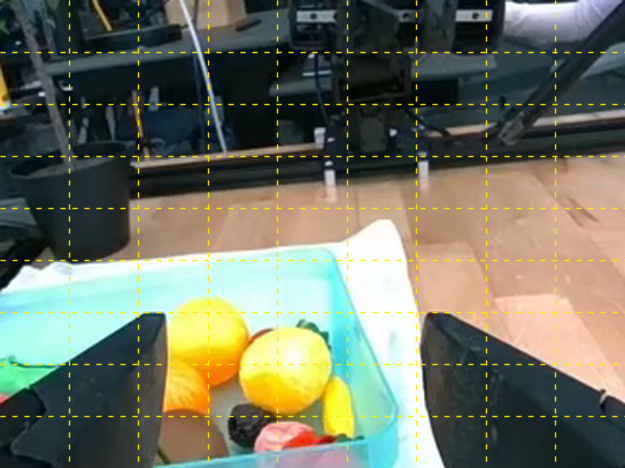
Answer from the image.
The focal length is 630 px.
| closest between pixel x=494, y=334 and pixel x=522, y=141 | pixel x=494, y=334 |
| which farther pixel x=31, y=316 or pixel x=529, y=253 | pixel x=529, y=253 |
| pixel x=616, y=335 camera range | 0.412 metres |
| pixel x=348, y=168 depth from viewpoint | 0.744 metres |
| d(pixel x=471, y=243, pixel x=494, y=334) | 0.142 metres |
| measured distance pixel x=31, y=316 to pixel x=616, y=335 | 0.374 metres |
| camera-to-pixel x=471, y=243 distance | 0.555 metres |
